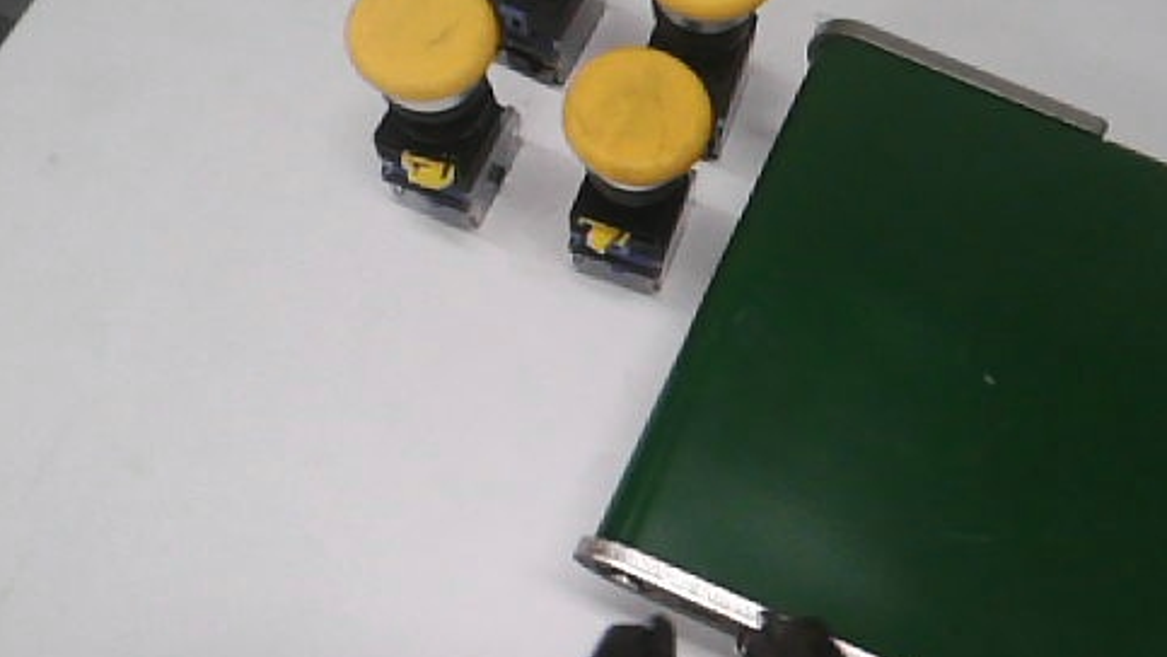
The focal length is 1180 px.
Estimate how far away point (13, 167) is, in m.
0.363
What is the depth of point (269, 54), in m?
0.382
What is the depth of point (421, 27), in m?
0.305
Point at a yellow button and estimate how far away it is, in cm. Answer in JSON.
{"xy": [639, 107], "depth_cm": 30.2}
